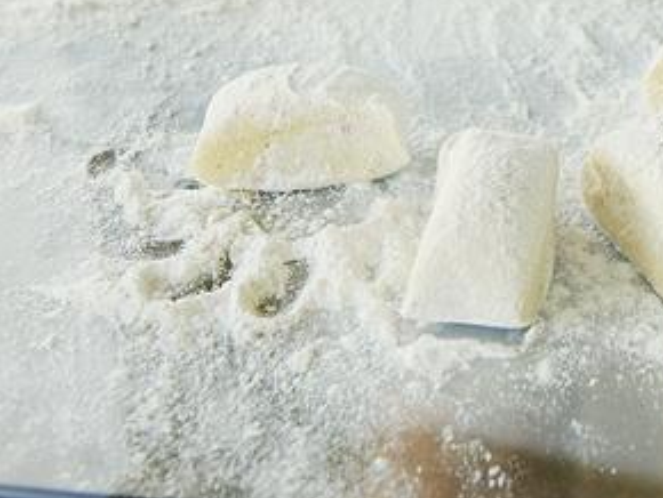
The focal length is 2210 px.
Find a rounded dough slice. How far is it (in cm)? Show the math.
Pixel: (298, 131)
Endpoints: (197, 138), (396, 122)
Size in the image = √((396 − 197)² + (138 − 122)²) = 200 px
Real size ≈ 9.4 cm
Distance from the camera = focal length × real size ÷ size in the image = 2210 × 9.4 ÷ 200 = 103.9 cm
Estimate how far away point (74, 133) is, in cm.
107.6
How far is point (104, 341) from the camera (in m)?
0.951
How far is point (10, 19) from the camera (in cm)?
116.5
